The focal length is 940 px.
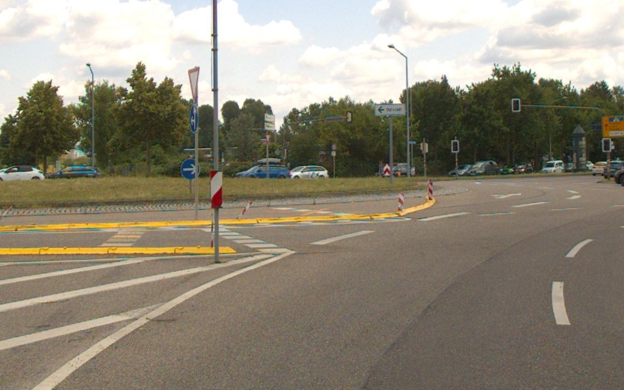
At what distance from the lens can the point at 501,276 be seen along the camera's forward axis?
12.1 meters

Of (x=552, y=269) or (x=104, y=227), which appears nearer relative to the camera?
(x=552, y=269)

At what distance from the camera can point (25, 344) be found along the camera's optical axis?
24.9 ft

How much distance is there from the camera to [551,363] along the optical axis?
7.28m

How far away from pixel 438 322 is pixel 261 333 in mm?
1756

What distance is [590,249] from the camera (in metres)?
15.9

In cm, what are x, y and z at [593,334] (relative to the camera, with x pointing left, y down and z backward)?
(-249, 117, -850)

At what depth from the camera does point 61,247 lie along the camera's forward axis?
50.0 feet

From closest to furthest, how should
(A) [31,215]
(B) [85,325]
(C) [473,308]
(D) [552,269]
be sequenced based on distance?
(B) [85,325], (C) [473,308], (D) [552,269], (A) [31,215]

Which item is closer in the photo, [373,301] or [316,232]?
[373,301]

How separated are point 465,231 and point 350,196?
432 inches

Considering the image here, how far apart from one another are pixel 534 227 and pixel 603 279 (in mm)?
7735

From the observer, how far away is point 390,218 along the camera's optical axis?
855 inches

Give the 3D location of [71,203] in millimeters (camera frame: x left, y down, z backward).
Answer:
(6268, 203, -24396)

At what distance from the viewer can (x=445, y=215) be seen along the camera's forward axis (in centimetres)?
2247

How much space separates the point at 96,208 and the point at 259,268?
1143 centimetres

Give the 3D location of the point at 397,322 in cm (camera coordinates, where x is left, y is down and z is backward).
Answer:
(-80, 114, -894)

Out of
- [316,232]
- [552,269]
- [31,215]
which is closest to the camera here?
[552,269]

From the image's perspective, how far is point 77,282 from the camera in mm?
11020

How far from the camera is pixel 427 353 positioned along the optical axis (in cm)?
757

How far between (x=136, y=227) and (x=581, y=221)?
9.81m

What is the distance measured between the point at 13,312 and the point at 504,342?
4.63 meters

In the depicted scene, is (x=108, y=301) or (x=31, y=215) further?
(x=31, y=215)
